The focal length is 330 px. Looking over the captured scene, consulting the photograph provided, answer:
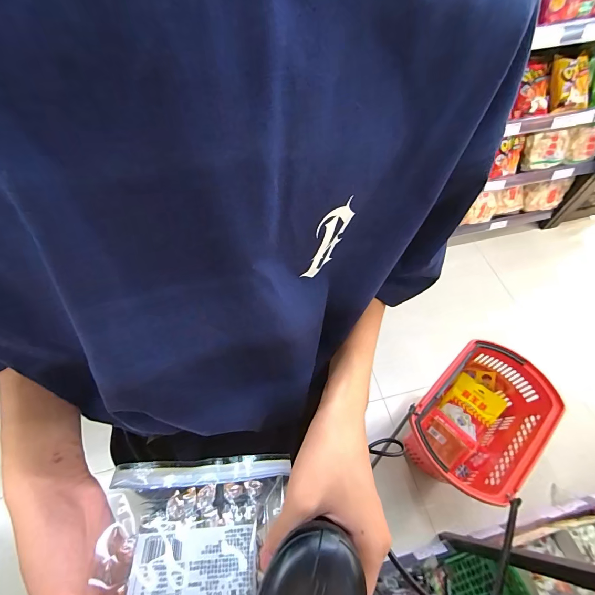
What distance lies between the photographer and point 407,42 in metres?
0.152

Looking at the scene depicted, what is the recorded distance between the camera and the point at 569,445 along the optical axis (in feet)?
4.557

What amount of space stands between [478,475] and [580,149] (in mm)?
1457

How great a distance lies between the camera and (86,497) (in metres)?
0.251

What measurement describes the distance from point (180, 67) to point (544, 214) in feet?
7.252

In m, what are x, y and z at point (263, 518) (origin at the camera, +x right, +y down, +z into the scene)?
(-0.028, 0.180, 0.271)

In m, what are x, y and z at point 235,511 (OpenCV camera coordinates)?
(-0.051, 0.177, 0.274)

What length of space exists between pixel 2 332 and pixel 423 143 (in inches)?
11.63

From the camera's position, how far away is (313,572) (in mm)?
197

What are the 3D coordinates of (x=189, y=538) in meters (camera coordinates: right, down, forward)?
(-0.083, 0.186, 0.255)

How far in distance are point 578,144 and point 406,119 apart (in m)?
1.844

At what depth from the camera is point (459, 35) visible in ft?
0.505

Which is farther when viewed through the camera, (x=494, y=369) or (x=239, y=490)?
(x=494, y=369)

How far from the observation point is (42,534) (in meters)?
0.211

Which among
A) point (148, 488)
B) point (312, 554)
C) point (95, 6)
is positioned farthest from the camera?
point (148, 488)

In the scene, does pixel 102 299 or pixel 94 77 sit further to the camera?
pixel 102 299

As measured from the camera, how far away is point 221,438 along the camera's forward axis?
352mm

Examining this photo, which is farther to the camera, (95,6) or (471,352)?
(471,352)

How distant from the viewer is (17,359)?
0.831 feet

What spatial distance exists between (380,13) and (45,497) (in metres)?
0.345

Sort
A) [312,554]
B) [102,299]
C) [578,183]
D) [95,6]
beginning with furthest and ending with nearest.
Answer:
[578,183] → [312,554] → [102,299] → [95,6]

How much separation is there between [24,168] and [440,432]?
136.2 cm

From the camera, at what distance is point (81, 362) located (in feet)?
0.864
